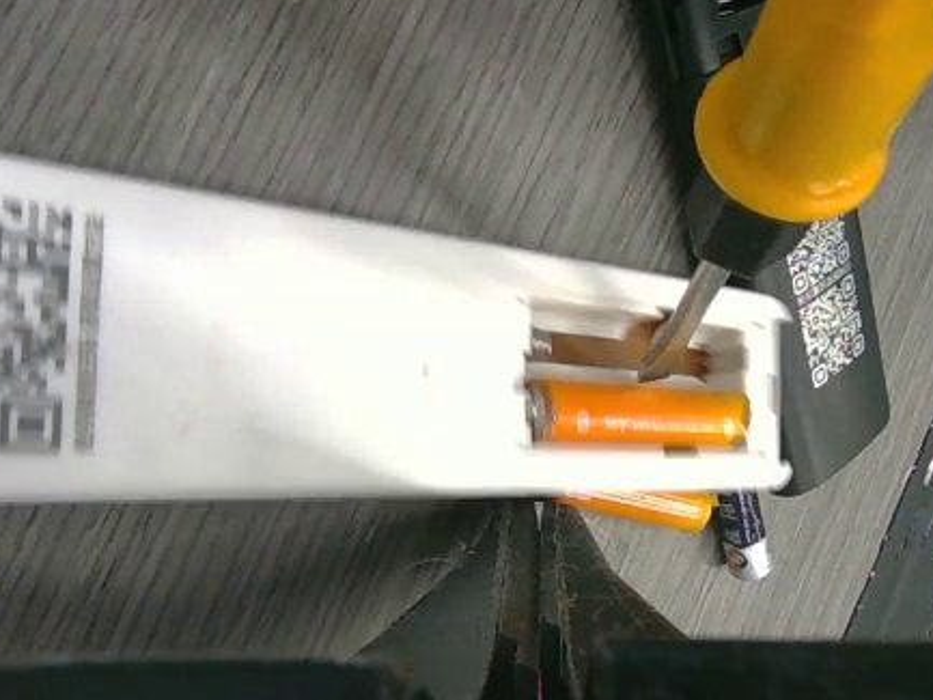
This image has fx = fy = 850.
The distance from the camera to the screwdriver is 72 mm.
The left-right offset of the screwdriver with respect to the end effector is 24 mm right.
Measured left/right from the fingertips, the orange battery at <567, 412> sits 5 mm right.
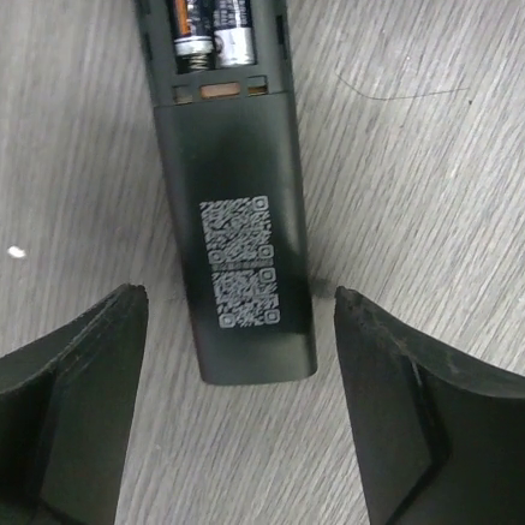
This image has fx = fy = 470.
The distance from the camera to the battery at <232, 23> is 117 mm.
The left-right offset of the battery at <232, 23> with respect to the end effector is 1 mm left.
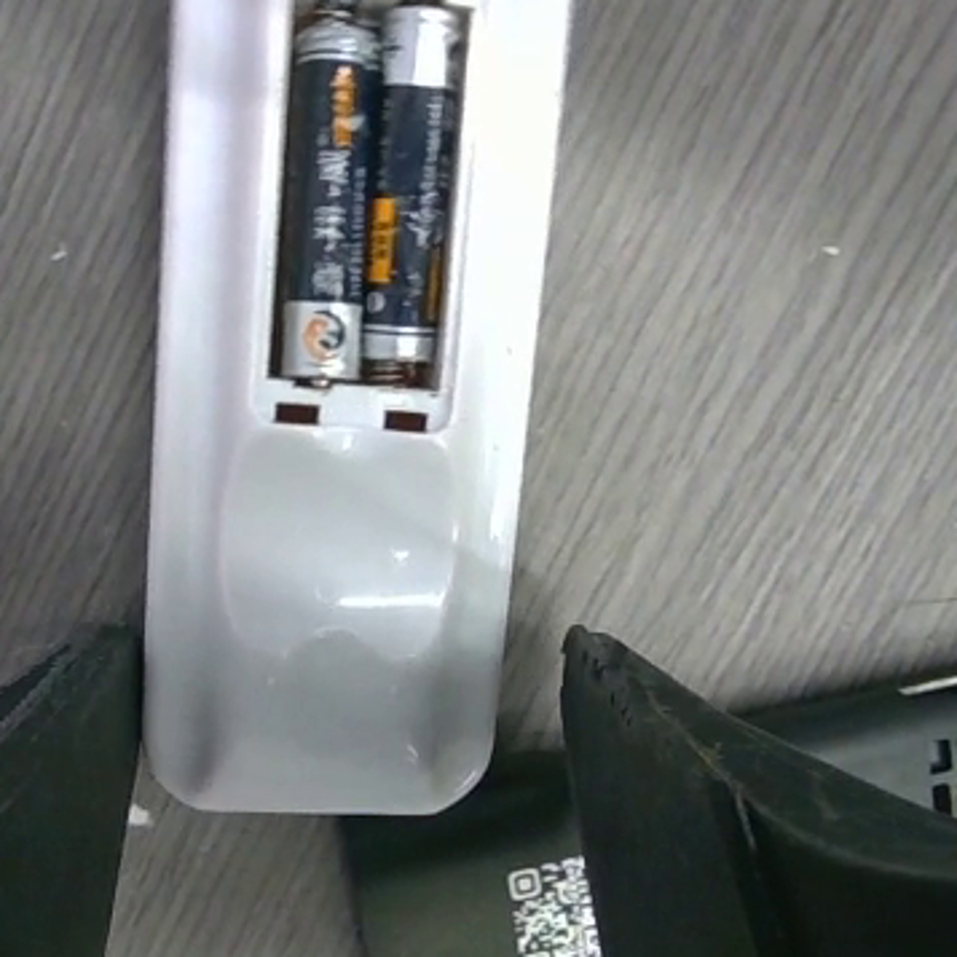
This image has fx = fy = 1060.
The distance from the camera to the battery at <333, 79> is 122 mm.
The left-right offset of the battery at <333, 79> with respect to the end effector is 1 mm left.
